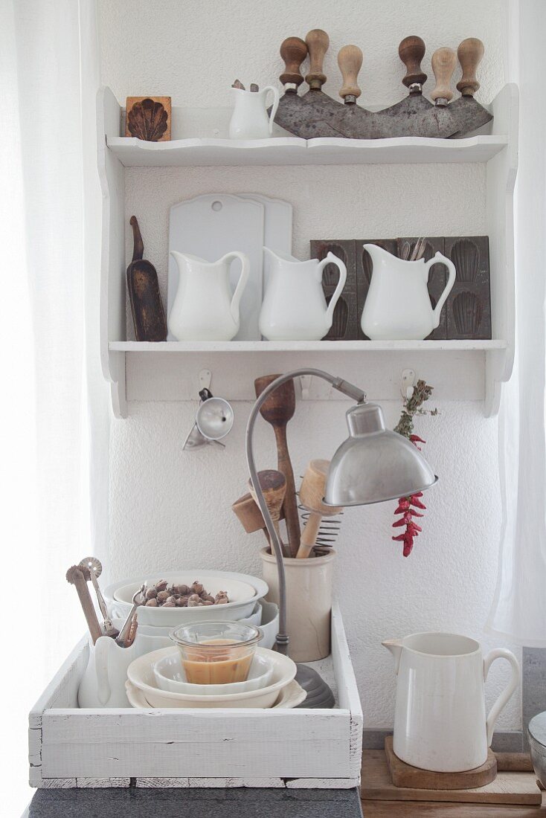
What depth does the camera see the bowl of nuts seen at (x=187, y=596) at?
I'd estimate 57.0 in.
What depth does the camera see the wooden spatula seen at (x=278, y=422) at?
I'd estimate 62.9 in.
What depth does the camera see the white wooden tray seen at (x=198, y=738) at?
I'd estimate 47.8 in.
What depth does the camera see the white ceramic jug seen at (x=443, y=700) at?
I'd estimate 56.5 in.
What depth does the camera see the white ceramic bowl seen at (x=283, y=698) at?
I'd estimate 50.3 in.
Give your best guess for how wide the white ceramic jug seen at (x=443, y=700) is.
6.8 in wide.
